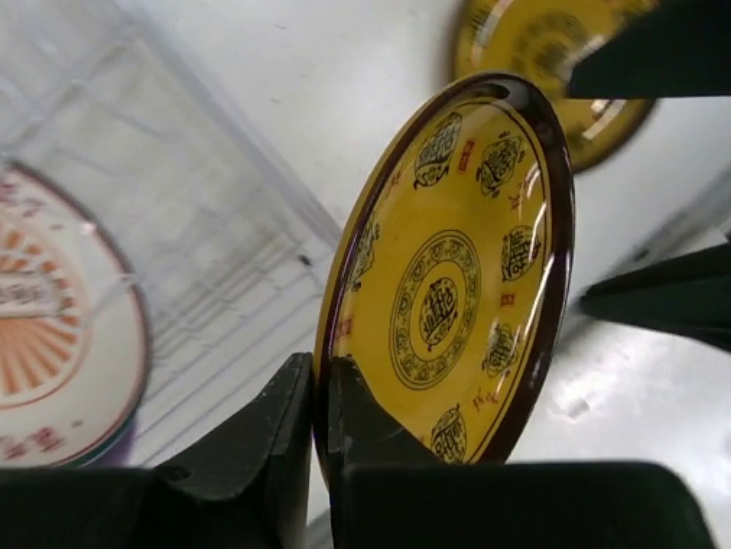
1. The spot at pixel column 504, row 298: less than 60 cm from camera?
yes
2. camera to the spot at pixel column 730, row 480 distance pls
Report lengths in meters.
0.555
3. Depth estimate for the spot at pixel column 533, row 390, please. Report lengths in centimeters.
23.2
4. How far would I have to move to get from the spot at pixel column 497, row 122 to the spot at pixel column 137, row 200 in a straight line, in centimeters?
24.5
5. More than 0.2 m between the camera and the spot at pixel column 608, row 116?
yes
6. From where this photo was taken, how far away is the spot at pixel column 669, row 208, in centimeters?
43.3
